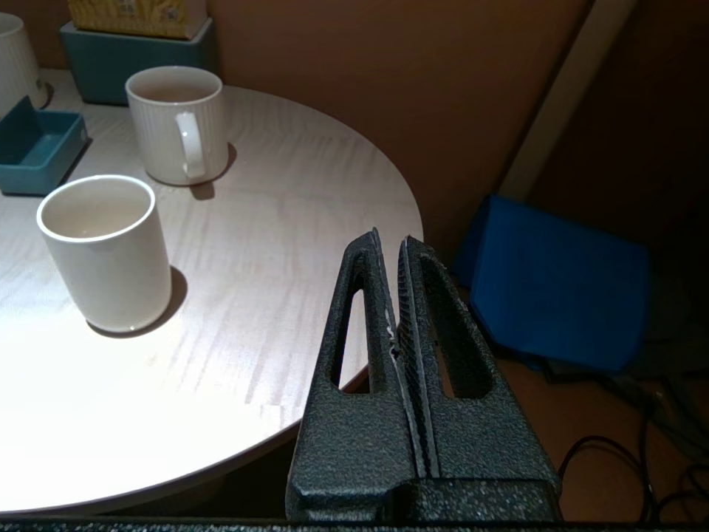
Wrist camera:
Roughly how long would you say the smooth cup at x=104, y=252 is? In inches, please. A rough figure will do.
~5 inches

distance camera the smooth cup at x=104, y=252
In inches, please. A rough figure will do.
~12 inches

